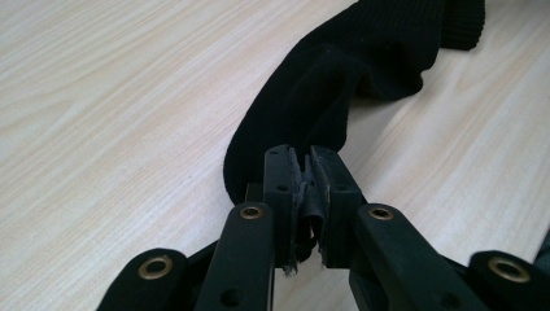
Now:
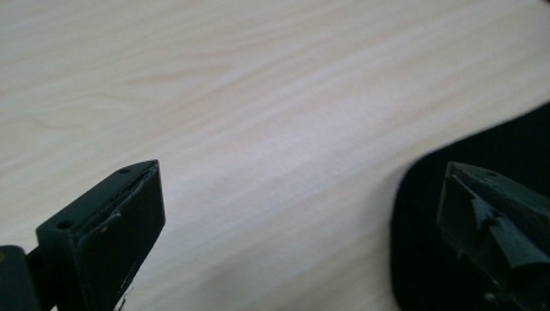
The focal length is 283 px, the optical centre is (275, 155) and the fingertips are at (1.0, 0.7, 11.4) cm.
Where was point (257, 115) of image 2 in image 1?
[106, 145]
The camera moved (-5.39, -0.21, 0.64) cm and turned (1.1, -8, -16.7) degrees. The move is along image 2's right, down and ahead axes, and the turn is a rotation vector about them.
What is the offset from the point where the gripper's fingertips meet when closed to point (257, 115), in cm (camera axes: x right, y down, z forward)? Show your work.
In image 1: (106, 145)
Lens distortion: small
With the camera's turn undone = (106, 145) rotated by (-1.1, 8, 16.7) degrees = (164, 111)
Disparity in x = 164 - 257 = -93 px
Pixels from centre = 164 - 275 = -111 px
Depth = (focal length * move right - pixels from centre * move ahead) / disparity = (283 * (-5.39) - (-111) * 0.64) / (-93) = (-1525.37 - (-71.04)) / (-93) = -1454.33 / (-93) = 15.6 cm
Right of the camera = (x - centre x) * depth / focal length = (257 - 275) * 15.6 / 283 = -1.0 cm
Down from the camera = (y - centre y) * depth / focal length = (115 - 155) * 15.6 / 283 = -2.2 cm
From the fingertips = (right, down, depth) - fingertips = (-1.0, -2.2, 15.6) - (1.0, 0.7, 11.4) = (-2.0, -2.9, 4.2) cm
Between the fingers? no
